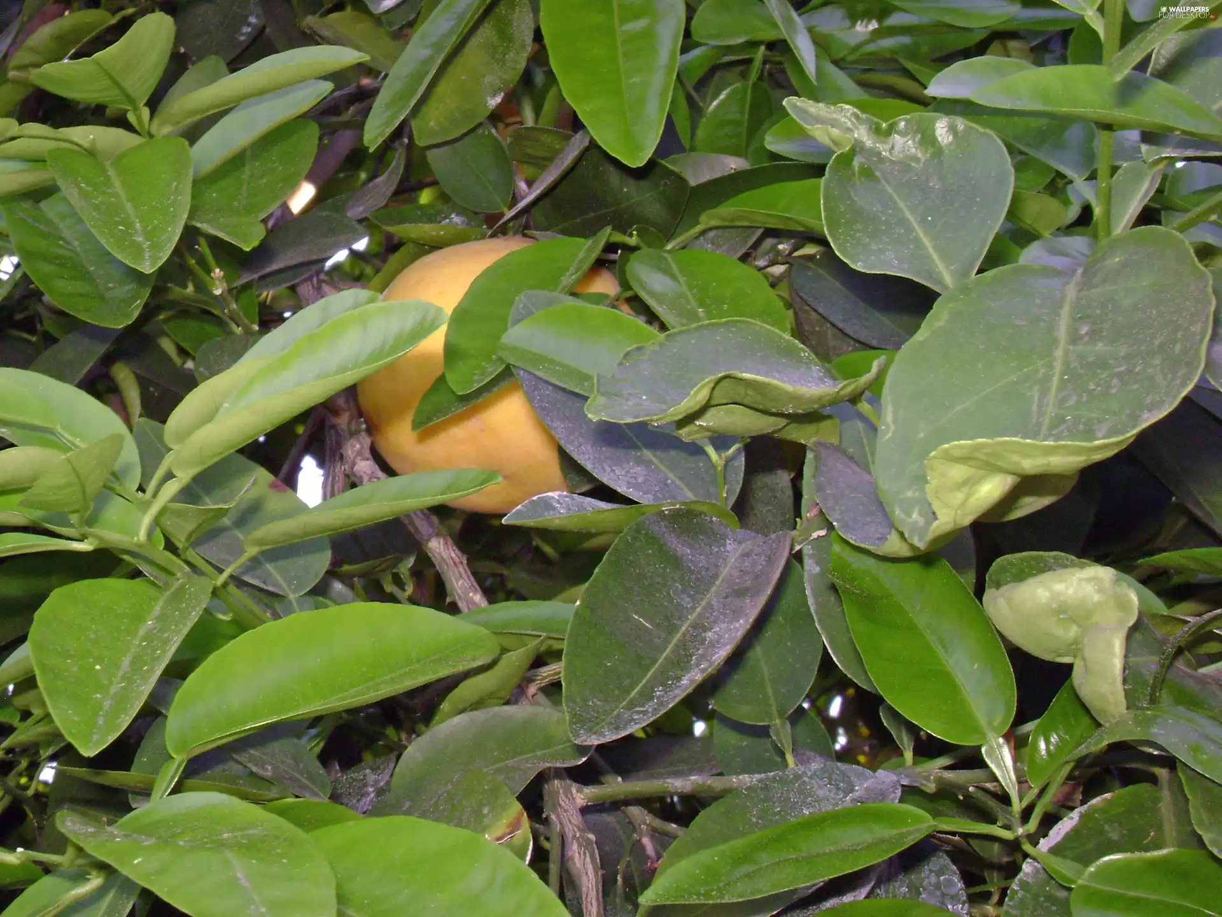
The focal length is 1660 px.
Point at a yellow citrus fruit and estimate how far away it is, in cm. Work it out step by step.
Position in the image: (484, 419)
Endpoints: (440, 251), (482, 510)
Size in the image = sqrt((482 - 440)**2 + (510 - 251)**2) = 262 px
Real size ~ 9.5 cm
Distance from the camera = focal length * real size / size in the image = 1660 * 9.5 / 262 = 60.2 cm
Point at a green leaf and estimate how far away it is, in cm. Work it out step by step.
Position in the image: (330, 665)
Endpoints: (171, 709), (487, 631)
Size in the image = sqrt((487 - 171)**2 + (709 - 631)**2) = 325 px
Real size ~ 9.2 cm
Distance from the camera = focal length * real size / size in the image = 1660 * 9.2 / 325 = 47.0 cm
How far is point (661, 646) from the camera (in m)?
0.47
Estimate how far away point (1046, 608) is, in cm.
45.7
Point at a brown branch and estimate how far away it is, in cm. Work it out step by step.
Position in the image: (414, 521)
Endpoints: (329, 401), (480, 607)
Size in the image = sqrt((480 - 329)**2 + (607 - 401)**2) = 255 px
Real size ~ 9.4 cm
Distance from the camera = focal length * real size / size in the image = 1660 * 9.4 / 255 = 61.2 cm
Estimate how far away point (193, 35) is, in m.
0.70
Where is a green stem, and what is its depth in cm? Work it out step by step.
Position in the image: (666, 786)
Endpoints: (580, 796), (766, 774)
Size in the image = sqrt((766 - 580)**2 + (796 - 774)**2) = 187 px
Real size ~ 5.9 cm
Distance from the camera = focal length * real size / size in the image = 1660 * 5.9 / 187 = 52.4 cm
